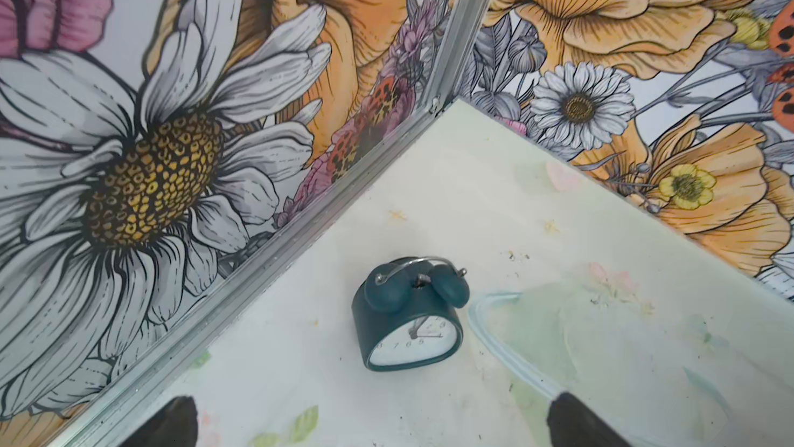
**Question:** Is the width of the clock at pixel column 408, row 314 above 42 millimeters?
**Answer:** yes

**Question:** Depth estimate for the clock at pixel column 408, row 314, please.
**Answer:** Close to 11.1 inches.

